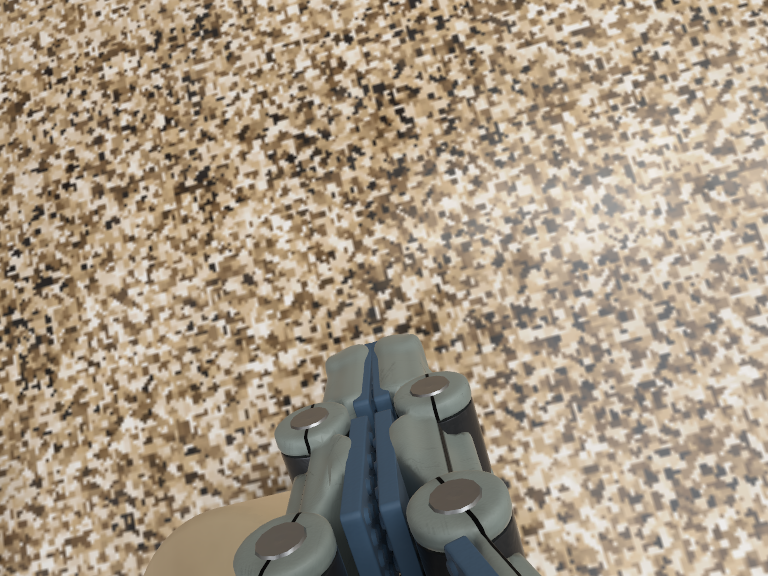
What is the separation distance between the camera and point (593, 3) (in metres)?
0.413

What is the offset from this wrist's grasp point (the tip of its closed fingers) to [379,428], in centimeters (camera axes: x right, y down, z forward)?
(-0.1, -0.3, -3.2)

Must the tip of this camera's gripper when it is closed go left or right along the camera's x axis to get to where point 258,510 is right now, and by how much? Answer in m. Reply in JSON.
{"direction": "left", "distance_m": 0.046}

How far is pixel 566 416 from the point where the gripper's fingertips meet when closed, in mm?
221

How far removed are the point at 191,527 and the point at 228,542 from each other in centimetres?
1.9

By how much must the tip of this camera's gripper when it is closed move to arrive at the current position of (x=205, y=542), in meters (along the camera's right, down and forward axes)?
(-0.061, 0.057, 0.075)

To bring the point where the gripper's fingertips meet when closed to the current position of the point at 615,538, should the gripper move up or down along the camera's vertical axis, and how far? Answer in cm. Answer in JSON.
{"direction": "down", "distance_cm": 9.3}

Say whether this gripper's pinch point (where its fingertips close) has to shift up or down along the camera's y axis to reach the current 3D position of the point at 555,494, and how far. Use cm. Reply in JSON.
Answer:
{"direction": "down", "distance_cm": 7.4}

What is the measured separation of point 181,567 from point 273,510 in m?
0.042

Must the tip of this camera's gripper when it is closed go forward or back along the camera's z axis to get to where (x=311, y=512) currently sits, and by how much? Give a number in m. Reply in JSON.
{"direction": "back", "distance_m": 0.050}

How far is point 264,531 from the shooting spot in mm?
114

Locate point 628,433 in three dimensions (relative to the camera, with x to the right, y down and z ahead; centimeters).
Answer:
(12.3, 7.3, 36.1)

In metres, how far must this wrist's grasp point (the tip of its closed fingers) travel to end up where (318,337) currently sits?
0.228

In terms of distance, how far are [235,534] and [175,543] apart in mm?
23

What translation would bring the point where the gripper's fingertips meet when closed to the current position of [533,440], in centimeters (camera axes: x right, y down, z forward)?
(7.6, 4.8, 19.7)

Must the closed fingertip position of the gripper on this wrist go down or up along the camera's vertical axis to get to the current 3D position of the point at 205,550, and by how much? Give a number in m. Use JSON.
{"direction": "down", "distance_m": 0.058}

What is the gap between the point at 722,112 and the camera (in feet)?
1.274

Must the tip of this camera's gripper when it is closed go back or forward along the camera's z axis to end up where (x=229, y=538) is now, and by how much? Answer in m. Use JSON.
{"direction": "forward", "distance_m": 0.075}

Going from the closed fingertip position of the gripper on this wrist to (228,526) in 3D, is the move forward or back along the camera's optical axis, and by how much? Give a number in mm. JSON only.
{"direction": "forward", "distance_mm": 81}

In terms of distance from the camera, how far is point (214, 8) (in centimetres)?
45.0
